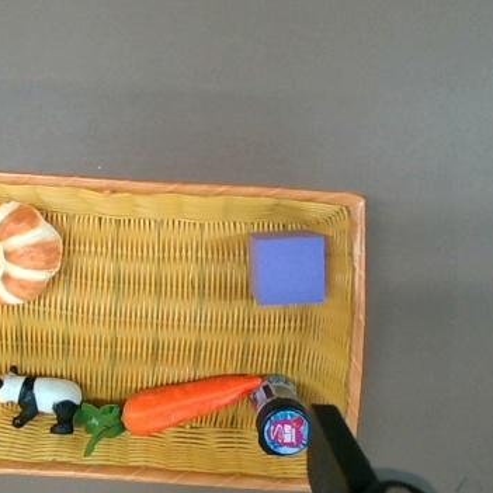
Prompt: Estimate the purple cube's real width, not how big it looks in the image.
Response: Looks like 6.6 centimetres.

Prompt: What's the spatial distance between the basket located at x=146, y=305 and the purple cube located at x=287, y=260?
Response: roughly 15.4 centimetres

